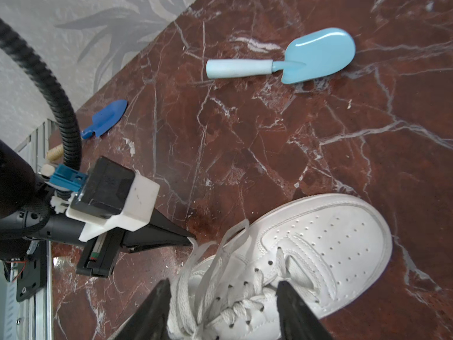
Give the straight-line distance between the shoe and the tool tip. Answer in cm. Roughly is fine. 11 cm
Where do I need to move, side to side and up and down, to be pointing at the blue scoop located at (320, 52) in cm? Roughly is fine. right by 13 cm and up by 11 cm
How far from the camera would you say the blue scoop located at (320, 52) is in cm? Roughly is fine. 26 cm
